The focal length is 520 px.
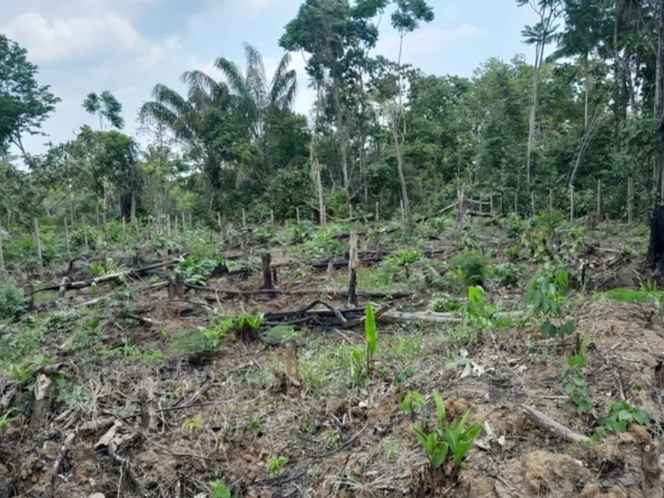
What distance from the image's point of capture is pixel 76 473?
310 centimetres

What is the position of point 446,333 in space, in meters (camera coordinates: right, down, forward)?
(1.00, 0.74, 4.54)

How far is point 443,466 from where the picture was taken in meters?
2.37

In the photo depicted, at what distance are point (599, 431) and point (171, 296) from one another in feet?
18.4

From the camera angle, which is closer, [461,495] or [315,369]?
[461,495]

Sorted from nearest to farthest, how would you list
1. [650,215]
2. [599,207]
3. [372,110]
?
[650,215], [599,207], [372,110]

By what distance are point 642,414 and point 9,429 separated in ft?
12.8

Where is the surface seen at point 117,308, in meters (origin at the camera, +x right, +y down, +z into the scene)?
(-2.66, 0.74, 6.42)

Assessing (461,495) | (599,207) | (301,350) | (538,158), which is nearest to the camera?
(461,495)

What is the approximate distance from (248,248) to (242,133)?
978 cm

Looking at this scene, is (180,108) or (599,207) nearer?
(599,207)

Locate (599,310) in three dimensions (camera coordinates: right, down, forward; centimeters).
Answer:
(233, 53, 450)

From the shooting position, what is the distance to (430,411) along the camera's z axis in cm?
309

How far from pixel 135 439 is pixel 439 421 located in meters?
1.94

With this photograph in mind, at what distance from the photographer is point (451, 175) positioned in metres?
23.8

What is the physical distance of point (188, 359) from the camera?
4.64m

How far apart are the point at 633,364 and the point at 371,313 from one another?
177 cm

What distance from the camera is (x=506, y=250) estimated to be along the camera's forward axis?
890 cm

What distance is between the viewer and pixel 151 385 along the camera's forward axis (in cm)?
392

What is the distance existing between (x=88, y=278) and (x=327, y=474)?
8.30 meters

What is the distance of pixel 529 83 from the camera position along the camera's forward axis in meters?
22.5

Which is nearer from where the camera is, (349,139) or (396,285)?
(396,285)

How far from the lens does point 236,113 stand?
2075cm
